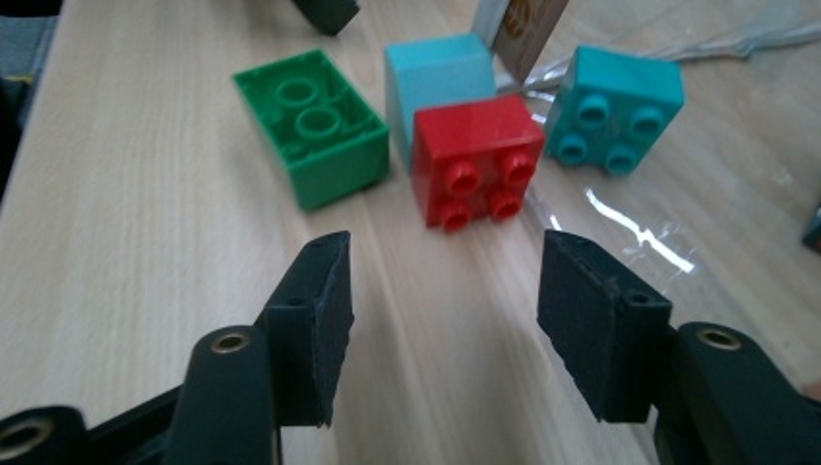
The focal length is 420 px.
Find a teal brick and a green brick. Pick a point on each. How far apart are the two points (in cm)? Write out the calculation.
Teal brick: at (612, 107), depth ≈ 12.4 cm
Green brick: at (312, 126), depth ≈ 12.8 cm
Difference across the image ≈ 8.9 cm
Depth difference = 12.8 - 12.4 = 0.4 cm
Total distance = sqrt(difference across the image^2 + depth difference^2) = sqrt(8.9^2 + 0.4^2) = 8.9 cm
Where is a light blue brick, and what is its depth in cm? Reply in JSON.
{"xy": [440, 72], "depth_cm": 12.6}
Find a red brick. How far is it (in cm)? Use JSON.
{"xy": [475, 159], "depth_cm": 10.9}
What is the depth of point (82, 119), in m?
0.157
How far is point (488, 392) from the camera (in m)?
0.104
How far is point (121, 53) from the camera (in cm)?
18.1
